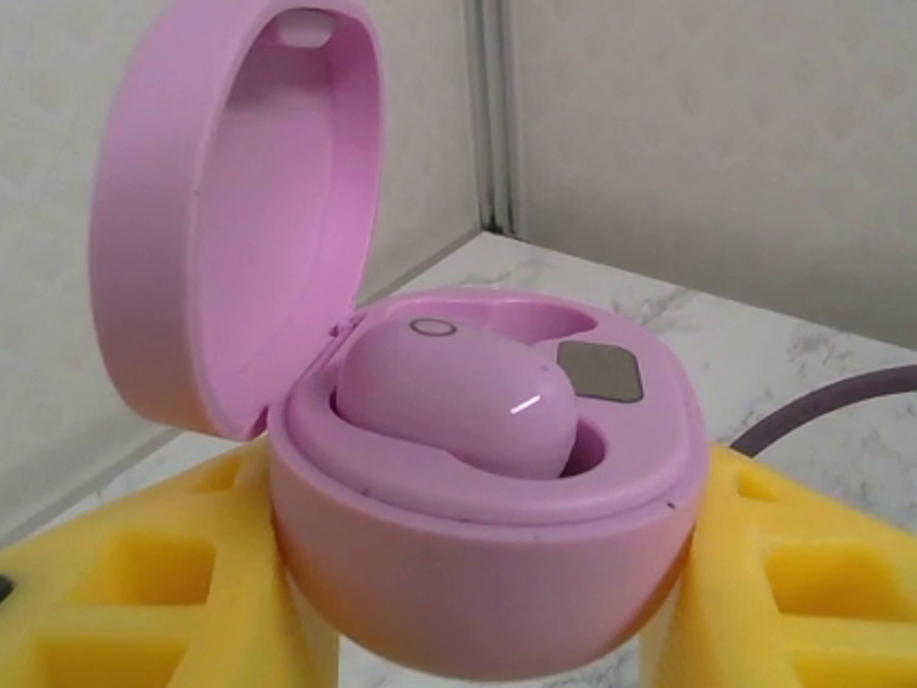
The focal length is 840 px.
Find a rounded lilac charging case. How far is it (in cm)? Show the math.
Pixel: (463, 571)
Edges: (127, 75), (630, 635)
Apparent size = √((630 − 127)² + (635 − 75)²) = 753 px
Real size ≈ 5.7 cm
Depth = focal length × real size / apparent size = 840 × 5.7 / 753 = 6.4 cm
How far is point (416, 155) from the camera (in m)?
0.822
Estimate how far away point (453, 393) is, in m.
0.067
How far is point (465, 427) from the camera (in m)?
0.065
